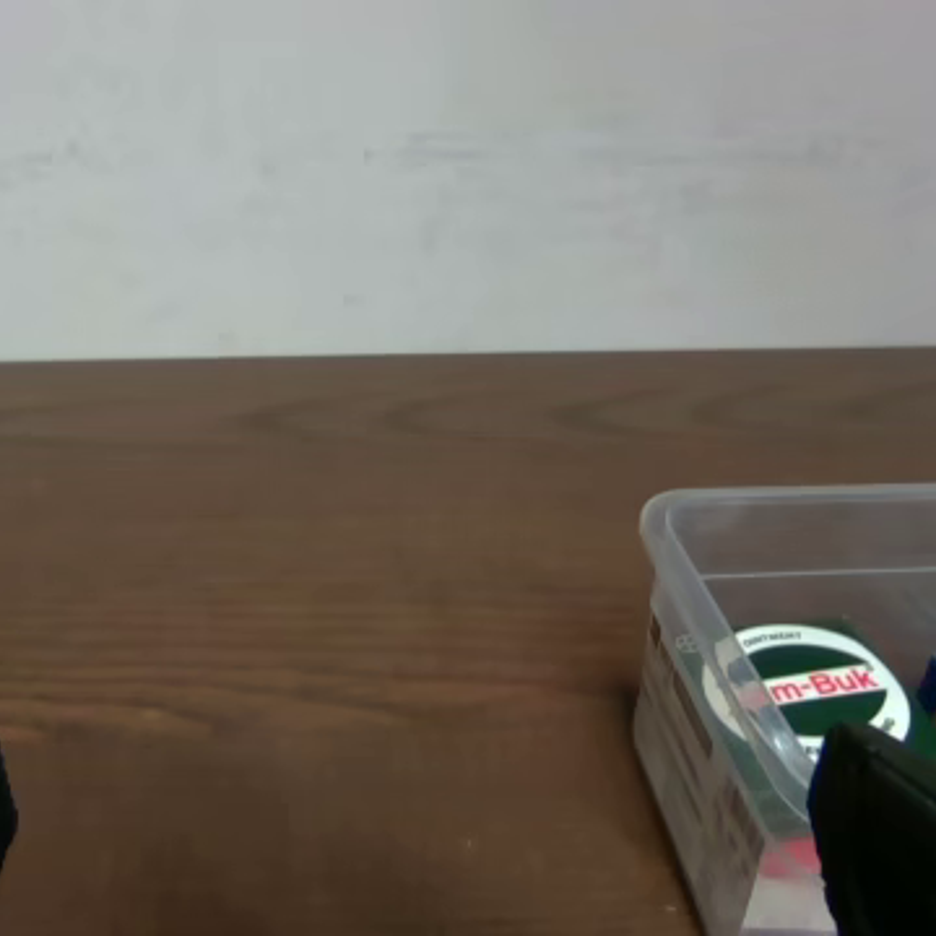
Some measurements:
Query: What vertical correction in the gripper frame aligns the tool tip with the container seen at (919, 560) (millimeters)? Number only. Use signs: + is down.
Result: 88
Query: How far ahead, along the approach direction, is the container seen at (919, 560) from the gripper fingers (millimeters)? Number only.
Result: 183
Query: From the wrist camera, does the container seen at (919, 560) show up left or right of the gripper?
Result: right
